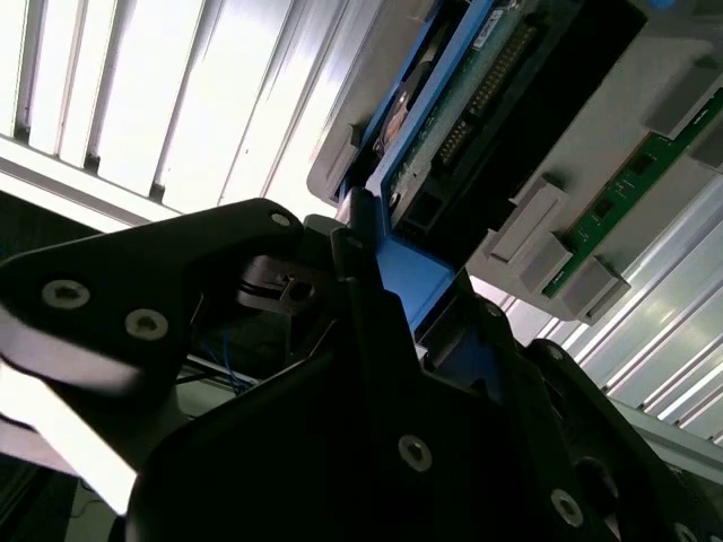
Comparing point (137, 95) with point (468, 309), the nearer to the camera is point (468, 309).
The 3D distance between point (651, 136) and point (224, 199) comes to 247 mm.
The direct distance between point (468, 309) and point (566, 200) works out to 170 mm.
